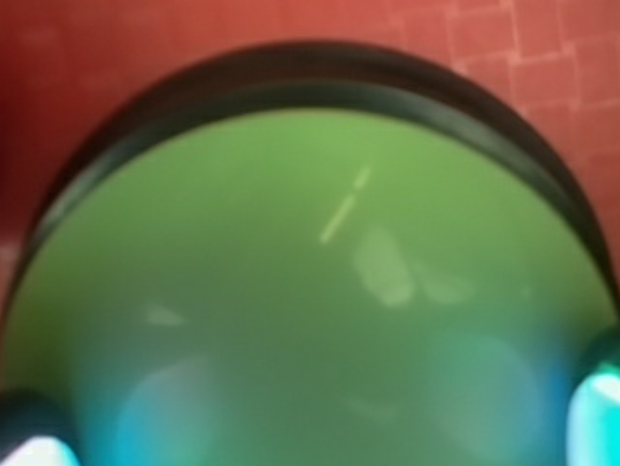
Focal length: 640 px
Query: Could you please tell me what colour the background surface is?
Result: The background surface is red.
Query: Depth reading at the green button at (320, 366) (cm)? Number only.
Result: 6.5
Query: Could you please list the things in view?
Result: Round green object, dark rim, patterned red surface, bright cyan-white shapes at the lower corners.
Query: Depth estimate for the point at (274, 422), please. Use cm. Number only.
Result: 6.7
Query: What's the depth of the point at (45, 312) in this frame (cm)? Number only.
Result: 6.7
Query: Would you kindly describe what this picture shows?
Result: A blurry close-up shows a large, glossy, rounded green object with a dark rim against a red surface with a tile-like pattern, with bright bluish glows near the lower corners.
